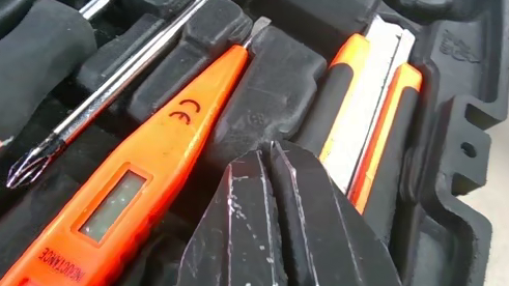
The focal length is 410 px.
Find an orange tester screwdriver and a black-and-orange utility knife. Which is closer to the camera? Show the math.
Orange tester screwdriver: at (106, 225), depth ≈ 8.2 cm
Black-and-orange utility knife: at (371, 116), depth ≈ 12.0 cm
Comparison: 8.2 < 12.0
Answer: orange tester screwdriver
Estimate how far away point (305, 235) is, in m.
0.062
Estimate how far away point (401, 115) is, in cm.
12.1
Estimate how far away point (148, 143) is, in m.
0.094
